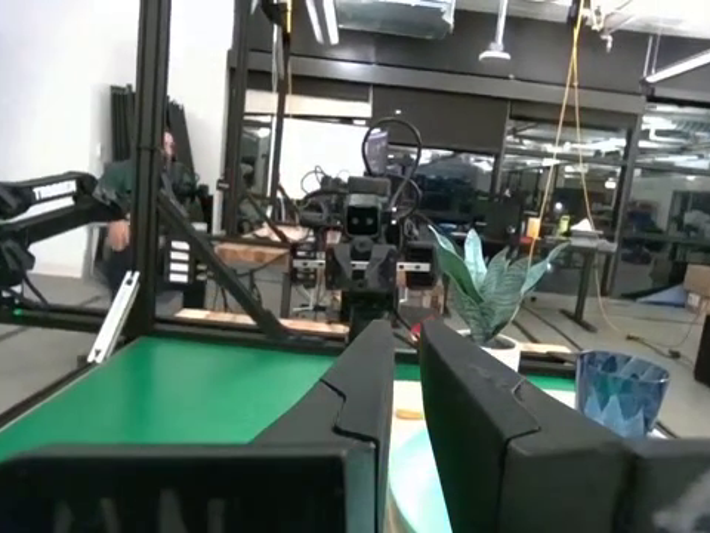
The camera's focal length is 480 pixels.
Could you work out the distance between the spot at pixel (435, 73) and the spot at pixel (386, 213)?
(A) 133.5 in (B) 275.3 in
A
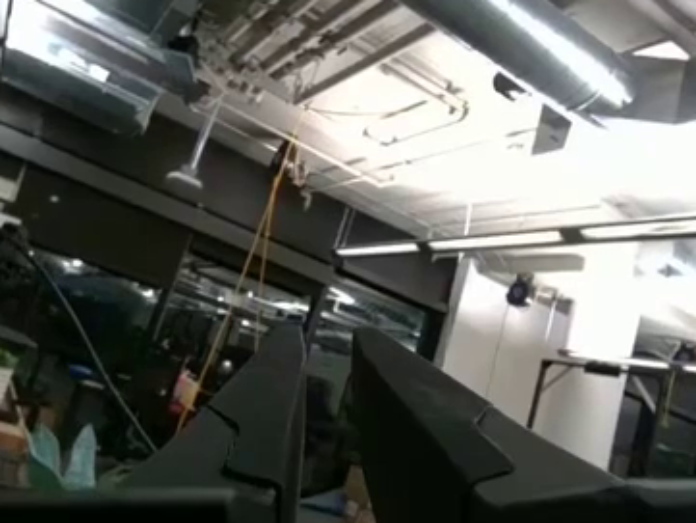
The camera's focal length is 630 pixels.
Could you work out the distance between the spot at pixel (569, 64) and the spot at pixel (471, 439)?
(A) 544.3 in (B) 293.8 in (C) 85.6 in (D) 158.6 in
C
